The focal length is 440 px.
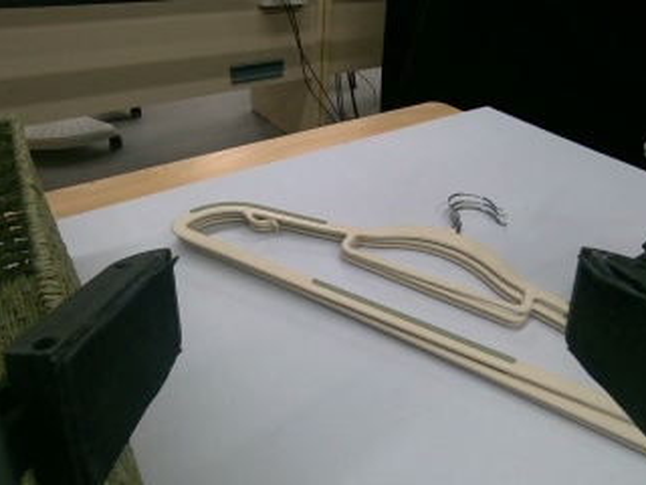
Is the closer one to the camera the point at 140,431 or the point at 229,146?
the point at 140,431

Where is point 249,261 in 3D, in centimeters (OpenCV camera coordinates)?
(-5.9, 1.5, 35.1)

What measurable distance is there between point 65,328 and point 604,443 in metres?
0.293

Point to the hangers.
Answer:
(414, 322)

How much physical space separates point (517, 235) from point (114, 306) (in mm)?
407

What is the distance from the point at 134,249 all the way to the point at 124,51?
1.175 metres

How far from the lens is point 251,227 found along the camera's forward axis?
40.3 cm

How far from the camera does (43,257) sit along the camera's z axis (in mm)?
177

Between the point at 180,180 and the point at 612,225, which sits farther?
the point at 180,180

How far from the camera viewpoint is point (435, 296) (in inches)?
13.45

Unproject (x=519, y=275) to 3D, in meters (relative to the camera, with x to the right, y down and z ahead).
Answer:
(0.165, 0.028, 0.366)

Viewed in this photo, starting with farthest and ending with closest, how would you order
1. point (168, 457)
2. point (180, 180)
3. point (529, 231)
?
point (180, 180), point (529, 231), point (168, 457)

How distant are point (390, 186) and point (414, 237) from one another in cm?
10.0

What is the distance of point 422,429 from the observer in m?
0.254

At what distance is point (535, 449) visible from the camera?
24.6cm

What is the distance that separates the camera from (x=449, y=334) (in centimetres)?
31.1

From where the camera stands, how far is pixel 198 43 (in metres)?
1.408

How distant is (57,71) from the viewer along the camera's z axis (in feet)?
4.048
